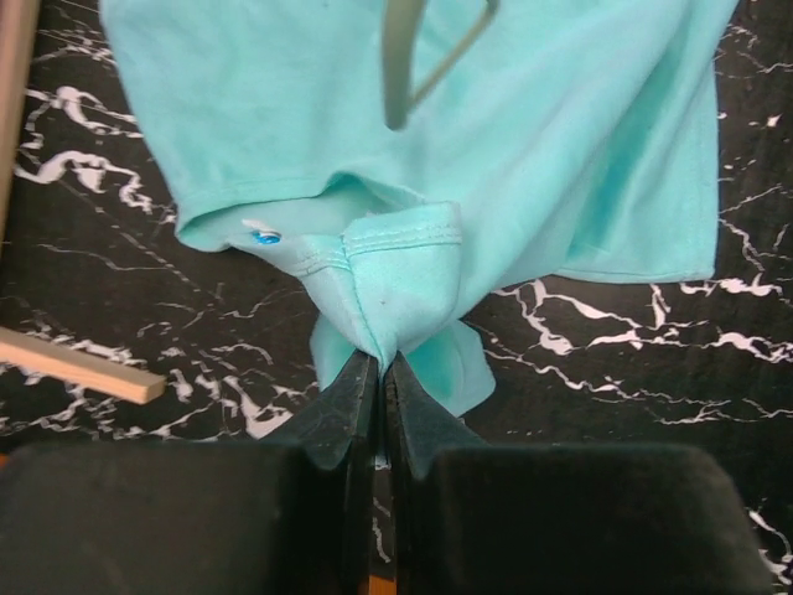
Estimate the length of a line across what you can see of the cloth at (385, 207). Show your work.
Real span ≈ 32.3 cm
Opposite edges: (179, 207), (716, 207)
Apparent span = 716 - 179 = 537 px
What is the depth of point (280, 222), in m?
0.302
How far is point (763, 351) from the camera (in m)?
0.295
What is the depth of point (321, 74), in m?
0.291
